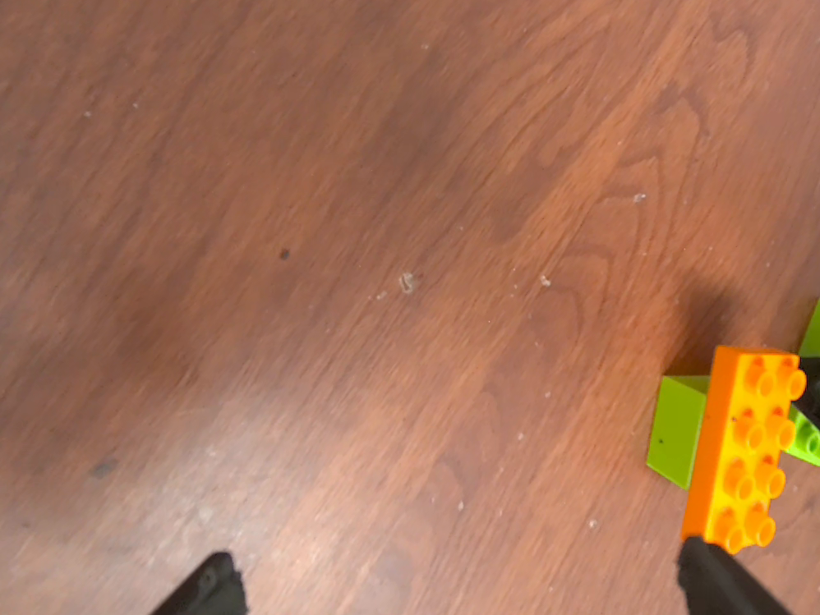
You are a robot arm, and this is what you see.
jaw tip to the orange lego block located at (757, 378) distance - 12.1 cm.
